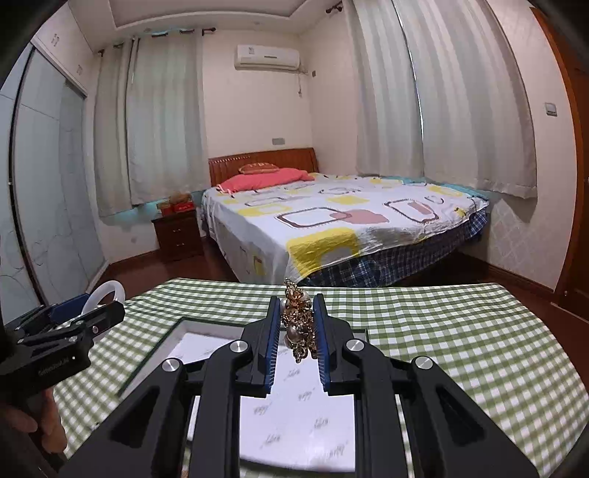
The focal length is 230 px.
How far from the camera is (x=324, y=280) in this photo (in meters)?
0.59

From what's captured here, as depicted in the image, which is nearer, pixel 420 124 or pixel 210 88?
pixel 420 124

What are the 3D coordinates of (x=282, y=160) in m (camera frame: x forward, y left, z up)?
(2.621, 0.183, 1.058)

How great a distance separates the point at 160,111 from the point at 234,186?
1254 mm

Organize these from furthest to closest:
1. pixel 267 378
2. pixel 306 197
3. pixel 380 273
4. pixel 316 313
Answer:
pixel 306 197 → pixel 380 273 → pixel 316 313 → pixel 267 378

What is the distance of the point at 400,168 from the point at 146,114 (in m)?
2.54

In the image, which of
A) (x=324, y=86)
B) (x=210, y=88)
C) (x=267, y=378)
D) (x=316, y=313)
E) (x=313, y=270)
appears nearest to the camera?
(x=267, y=378)

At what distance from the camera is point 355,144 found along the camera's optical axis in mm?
2153

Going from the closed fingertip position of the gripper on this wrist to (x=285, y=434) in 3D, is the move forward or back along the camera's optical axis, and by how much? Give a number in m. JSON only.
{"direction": "forward", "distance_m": 0.061}

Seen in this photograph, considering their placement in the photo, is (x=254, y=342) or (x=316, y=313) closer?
(x=254, y=342)

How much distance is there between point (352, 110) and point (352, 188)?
3.995 ft

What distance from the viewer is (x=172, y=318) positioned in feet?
1.38

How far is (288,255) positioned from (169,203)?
78.47 inches

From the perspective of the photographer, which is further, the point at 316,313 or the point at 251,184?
the point at 251,184

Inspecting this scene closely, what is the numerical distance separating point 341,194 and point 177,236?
5.247 feet

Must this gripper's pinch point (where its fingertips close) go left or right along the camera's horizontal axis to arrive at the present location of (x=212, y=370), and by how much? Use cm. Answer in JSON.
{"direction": "left", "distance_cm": 2.9}

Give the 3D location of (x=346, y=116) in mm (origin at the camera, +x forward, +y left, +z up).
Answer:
(2118, -540, 1419)

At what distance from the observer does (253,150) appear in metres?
2.48

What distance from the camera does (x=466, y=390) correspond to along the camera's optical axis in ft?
0.62

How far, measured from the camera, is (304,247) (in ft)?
1.89

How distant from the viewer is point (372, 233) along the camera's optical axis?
0.67m

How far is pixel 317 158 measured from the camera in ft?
9.17

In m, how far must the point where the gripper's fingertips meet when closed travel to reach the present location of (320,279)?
0.46

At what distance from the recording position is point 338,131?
2313 mm

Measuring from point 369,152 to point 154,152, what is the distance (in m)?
2.15

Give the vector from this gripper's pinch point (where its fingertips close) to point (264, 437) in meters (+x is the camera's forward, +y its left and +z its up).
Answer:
(0.059, 0.039, -0.181)

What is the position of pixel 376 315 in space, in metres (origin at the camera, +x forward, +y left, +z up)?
(0.402, -0.153, -0.132)
